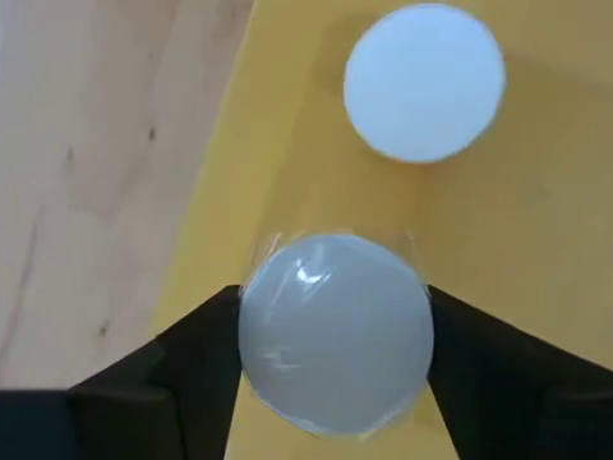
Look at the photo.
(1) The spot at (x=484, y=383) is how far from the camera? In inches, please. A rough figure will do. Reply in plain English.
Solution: The distance from the camera to the spot at (x=484, y=383) is 3 inches.
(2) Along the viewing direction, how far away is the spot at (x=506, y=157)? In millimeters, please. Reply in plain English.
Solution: In camera coordinates, the spot at (x=506, y=157) has a depth of 180 millimeters.
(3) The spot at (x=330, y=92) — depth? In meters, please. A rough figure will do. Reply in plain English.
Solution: The spot at (x=330, y=92) is at a depth of 0.19 meters.
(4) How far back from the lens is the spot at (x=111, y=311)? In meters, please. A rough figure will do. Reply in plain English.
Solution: The z-distance from the camera to the spot at (x=111, y=311) is 0.22 meters.
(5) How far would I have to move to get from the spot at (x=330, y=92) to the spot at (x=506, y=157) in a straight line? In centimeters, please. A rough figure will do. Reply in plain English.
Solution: The 3D distance between the spot at (x=330, y=92) and the spot at (x=506, y=157) comes to 8 centimeters.
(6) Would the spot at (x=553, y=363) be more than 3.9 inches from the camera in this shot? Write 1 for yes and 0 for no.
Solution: 0
